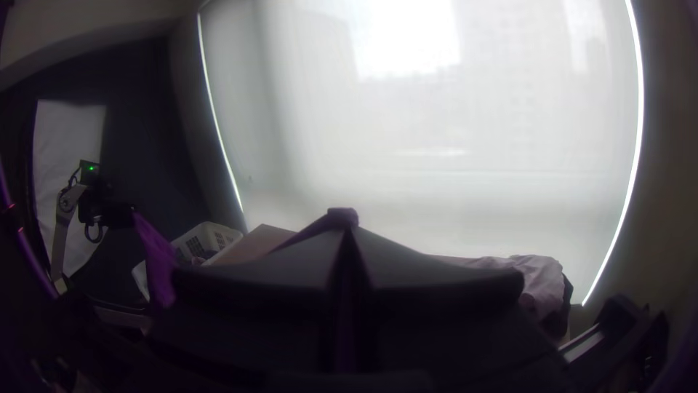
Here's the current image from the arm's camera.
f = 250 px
the point at (188, 69) distance from lens (m)	1.28
foreground pick, the point at (266, 306) vs the point at (527, 264)	point at (266, 306)
the point at (527, 264) to the point at (140, 124) dist (m)	2.15
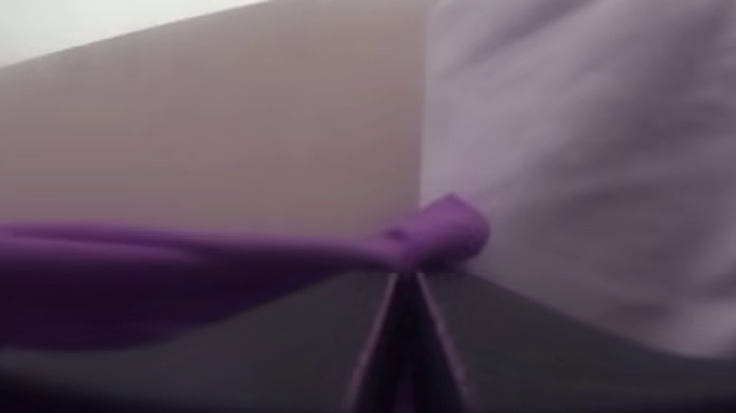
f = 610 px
the point at (6, 110) distance from lens (m)	0.38
foreground pick, the point at (291, 94) vs the point at (515, 187)	point at (515, 187)
the point at (515, 187) to the point at (518, 144) dist (m)	0.01
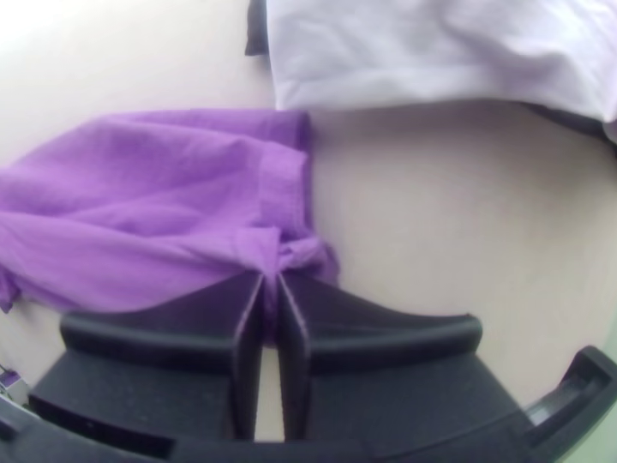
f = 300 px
the point at (415, 211) distance from lens (m)	0.17
foreground pick, the point at (420, 95) vs the point at (410, 131)	point at (420, 95)
the point at (416, 118) to the point at (33, 105) dist (m)	0.33
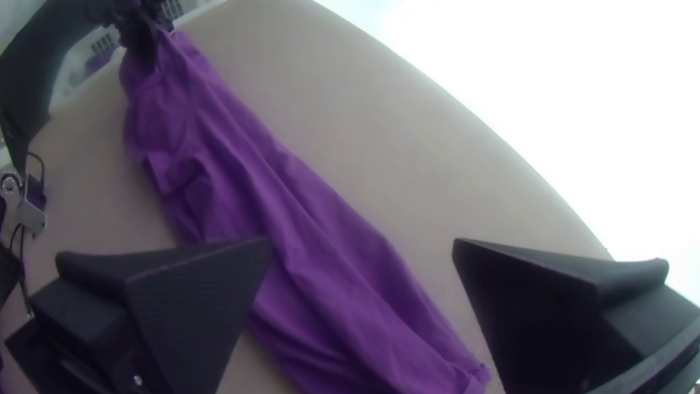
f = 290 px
the point at (435, 177) distance from lens (m)	0.31
foreground pick, the point at (458, 121) vs the point at (383, 292)	point at (383, 292)
the point at (282, 291) to the point at (164, 70) dist (m)	0.29
